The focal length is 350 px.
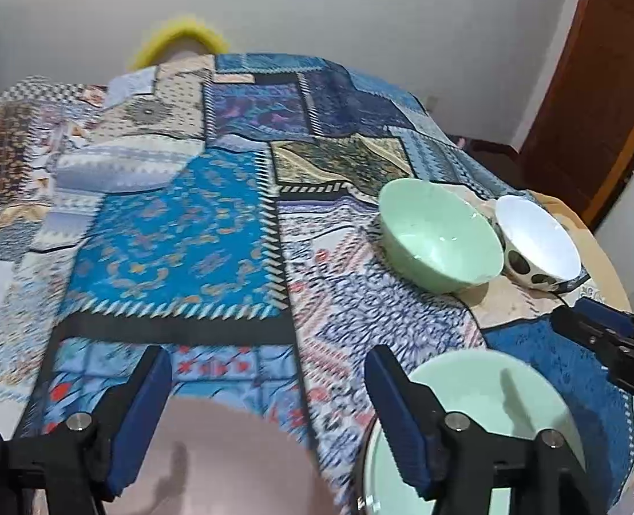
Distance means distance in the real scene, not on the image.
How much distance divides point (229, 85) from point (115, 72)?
35.65 inches

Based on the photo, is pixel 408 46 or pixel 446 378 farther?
pixel 408 46

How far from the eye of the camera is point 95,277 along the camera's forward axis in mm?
261

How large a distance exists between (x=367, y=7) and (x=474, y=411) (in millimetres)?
1580

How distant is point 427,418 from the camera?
7.8cm

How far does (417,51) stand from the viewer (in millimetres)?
1478

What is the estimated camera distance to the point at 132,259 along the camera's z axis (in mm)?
284

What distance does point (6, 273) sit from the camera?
34.5cm

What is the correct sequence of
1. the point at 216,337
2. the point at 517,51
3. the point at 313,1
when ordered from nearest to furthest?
the point at 216,337, the point at 313,1, the point at 517,51

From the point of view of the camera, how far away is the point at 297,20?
122.6 cm

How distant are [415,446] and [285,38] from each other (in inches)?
60.96

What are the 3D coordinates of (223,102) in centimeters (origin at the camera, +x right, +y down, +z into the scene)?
(-17.1, -29.7, 60.8)

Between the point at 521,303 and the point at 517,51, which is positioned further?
the point at 517,51

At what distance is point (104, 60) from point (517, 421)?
1.60m

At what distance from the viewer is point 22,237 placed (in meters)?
0.41

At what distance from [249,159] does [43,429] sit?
378 millimetres

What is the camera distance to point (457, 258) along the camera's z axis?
1.190 ft

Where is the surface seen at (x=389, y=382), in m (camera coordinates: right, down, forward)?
(0.022, 0.036, 0.095)

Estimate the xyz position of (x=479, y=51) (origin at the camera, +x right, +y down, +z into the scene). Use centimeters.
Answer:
(92.9, -111.1, 154.1)

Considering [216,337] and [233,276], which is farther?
[233,276]

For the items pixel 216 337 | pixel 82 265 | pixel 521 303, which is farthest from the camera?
pixel 521 303

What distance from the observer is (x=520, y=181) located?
1978 millimetres

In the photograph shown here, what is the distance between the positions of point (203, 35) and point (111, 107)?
79.6cm
